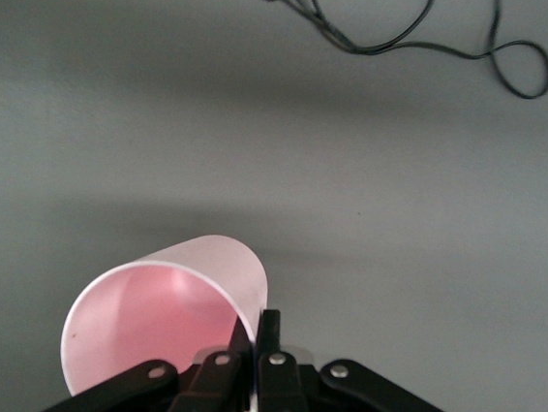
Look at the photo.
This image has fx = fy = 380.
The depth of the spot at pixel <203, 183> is 39.7 cm.
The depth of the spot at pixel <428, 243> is 40.4 cm.
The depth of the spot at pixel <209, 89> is 38.3 cm.
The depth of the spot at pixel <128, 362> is 16.7 cm.
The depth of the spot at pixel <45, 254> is 41.1 cm.
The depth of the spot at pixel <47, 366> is 43.1 cm.
